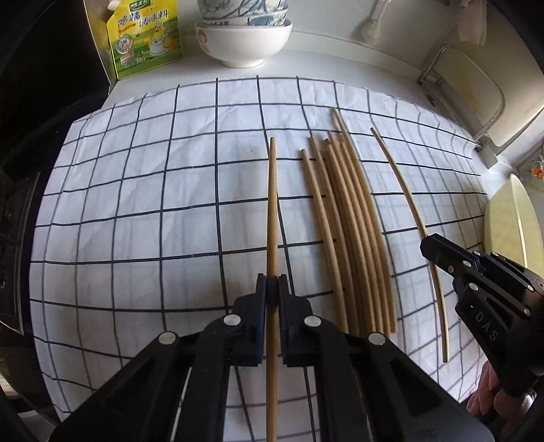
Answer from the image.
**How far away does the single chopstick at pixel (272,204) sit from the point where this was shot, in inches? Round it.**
6 in

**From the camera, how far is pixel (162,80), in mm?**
220 mm

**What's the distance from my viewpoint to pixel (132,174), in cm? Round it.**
16 cm

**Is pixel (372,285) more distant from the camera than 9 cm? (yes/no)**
Yes

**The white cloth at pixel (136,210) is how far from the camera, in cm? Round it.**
15 cm

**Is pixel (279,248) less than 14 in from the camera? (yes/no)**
Yes

